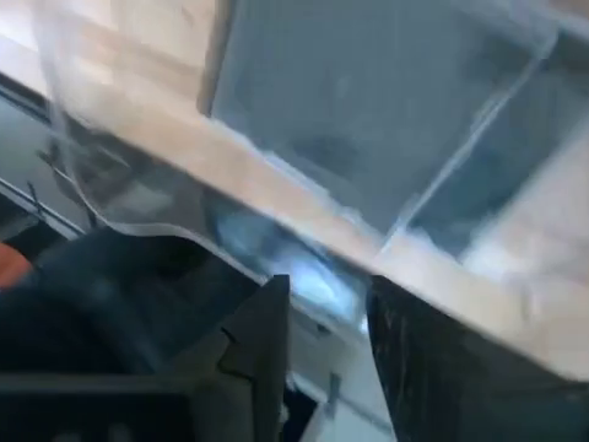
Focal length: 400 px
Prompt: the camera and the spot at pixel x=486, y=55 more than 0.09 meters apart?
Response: Yes.

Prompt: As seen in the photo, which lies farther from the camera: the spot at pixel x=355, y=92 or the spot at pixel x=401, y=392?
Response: The spot at pixel x=355, y=92.

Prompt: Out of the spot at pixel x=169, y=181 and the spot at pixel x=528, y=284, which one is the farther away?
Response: The spot at pixel x=169, y=181.

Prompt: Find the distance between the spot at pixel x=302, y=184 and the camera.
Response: 0.272 meters.

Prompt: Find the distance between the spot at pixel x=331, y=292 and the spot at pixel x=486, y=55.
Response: 0.196 meters.

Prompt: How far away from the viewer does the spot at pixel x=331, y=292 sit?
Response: 0.311 meters.

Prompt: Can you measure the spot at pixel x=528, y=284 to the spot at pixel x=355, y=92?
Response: 0.142 meters.

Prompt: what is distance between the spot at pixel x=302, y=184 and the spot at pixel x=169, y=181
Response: 0.139 meters.

